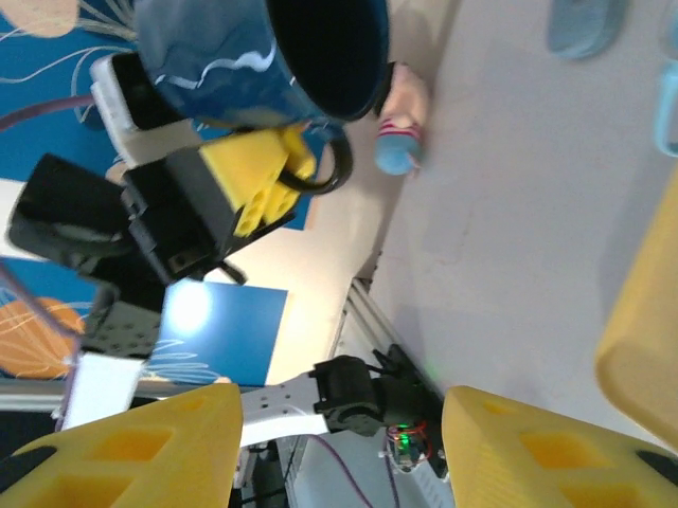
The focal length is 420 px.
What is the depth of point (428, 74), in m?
0.69
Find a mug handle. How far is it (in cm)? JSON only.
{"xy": [672, 145], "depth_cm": 29.3}
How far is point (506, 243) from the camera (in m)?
0.46
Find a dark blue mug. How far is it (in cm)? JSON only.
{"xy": [236, 64], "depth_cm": 15.9}
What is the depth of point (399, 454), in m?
0.55
